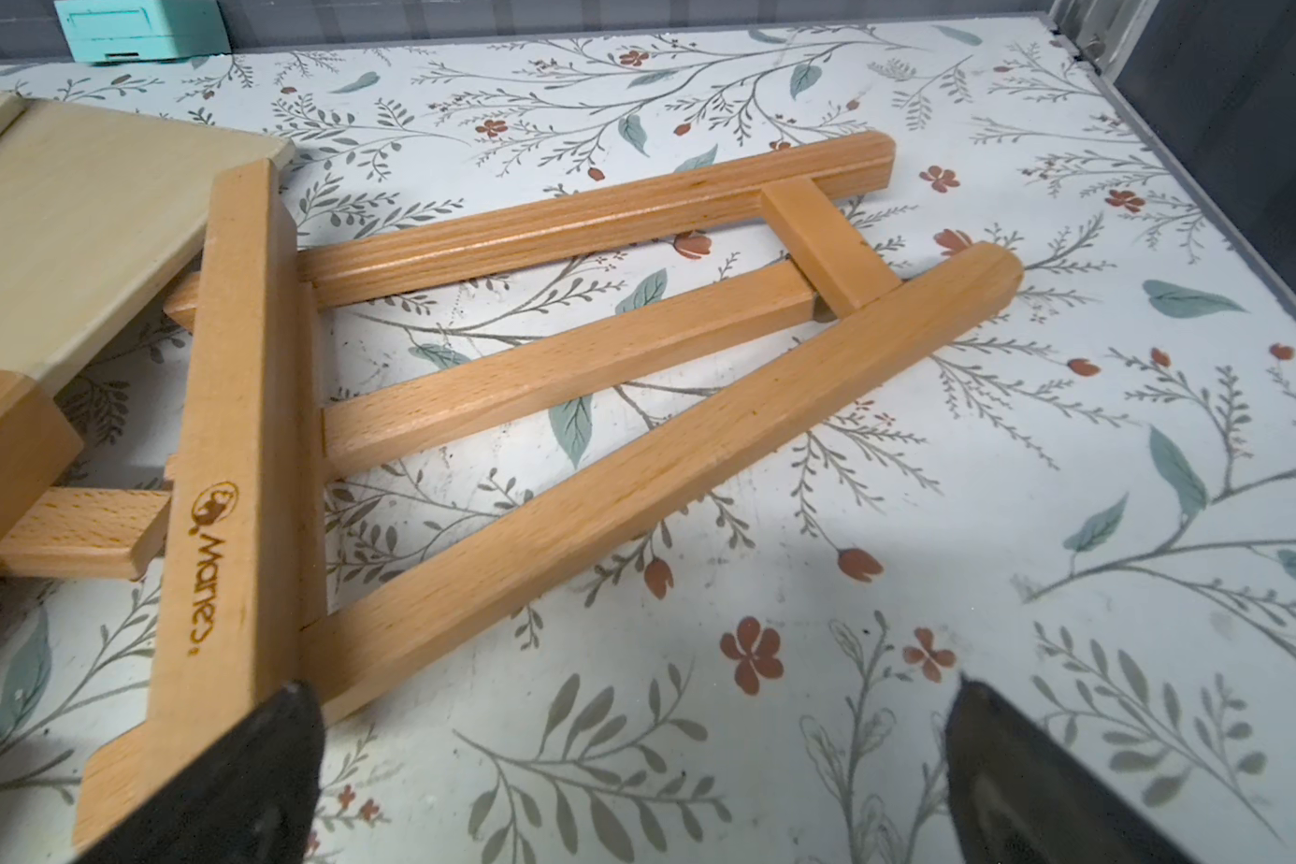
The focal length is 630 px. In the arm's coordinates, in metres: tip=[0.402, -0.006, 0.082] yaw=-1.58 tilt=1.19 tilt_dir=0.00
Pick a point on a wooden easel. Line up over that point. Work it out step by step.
Wooden easel: pixel (249, 630)
Spot straight below the gripper: (648, 806)
Gap right in the picture ≈ -0.080 m
Gap up in the picture ≈ 0.020 m
Picture right, in the arm's axes = (cos(yaw), sin(yaw)) = (cos(-1.58), sin(-1.58)) = (-0.009, -1.000)
Picture up, in the arm's axes = (-sin(yaw), cos(yaw)) = (1.000, -0.009)
Move = gap right × picture right + gap up × picture up = -0.080 × (-0.009, -1.000) + 0.020 × (1.000, -0.009) = (0.021, 0.080) m
Goal = tip + move = (0.402, -0.006) + (0.021, 0.080) = (0.423, 0.074) m
Length of the move = √(0.021² + 0.080²) = 0.083 m
Lined up to begin with (within 0.02 m)? 0.083 ≥ 0.02, so no
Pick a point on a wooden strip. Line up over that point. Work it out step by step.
Wooden strip: pixel (485, 392)
Spot straight below the gripper: (648, 806)
Gap right in the picture ≈ -0.053 m
Gap up in the picture ≈ 0.103 m
Picture right, in the arm's axes = (cos(yaw), sin(yaw)) = (cos(-1.58), sin(-1.58)) = (-0.009, -1.000)
Picture up, in the arm's axes = (-sin(yaw), cos(yaw)) = (1.000, -0.009)
Move = gap right × picture right + gap up × picture up = -0.053 × (-0.009, -1.000) + 0.103 × (1.000, -0.009) = (0.103, 0.052) m
Goal = tip + move = (0.402, -0.006) + (0.103, 0.052) = (0.505, 0.046) m
Length of the move = √(0.103² + 0.052²) = 0.115 m
Lined up to begin with (within 0.02 m)? 0.115 ≥ 0.02, so no
